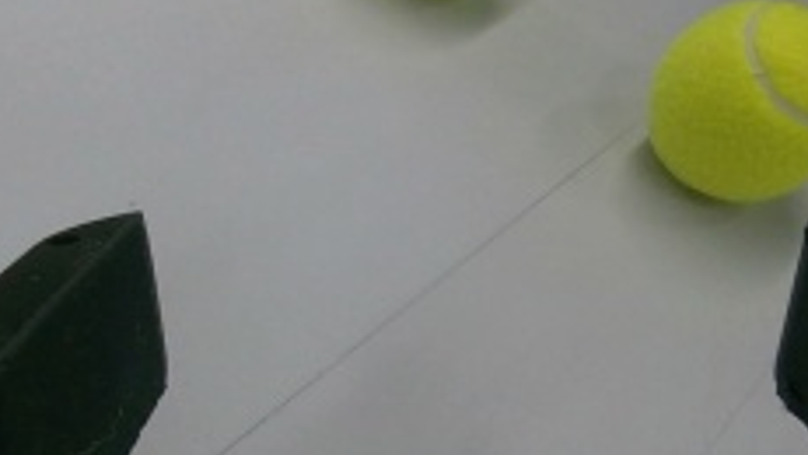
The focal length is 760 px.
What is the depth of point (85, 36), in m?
0.273
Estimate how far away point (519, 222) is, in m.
0.256
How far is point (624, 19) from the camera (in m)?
0.343
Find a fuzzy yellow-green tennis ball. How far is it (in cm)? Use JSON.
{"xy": [753, 96], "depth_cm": 23.2}
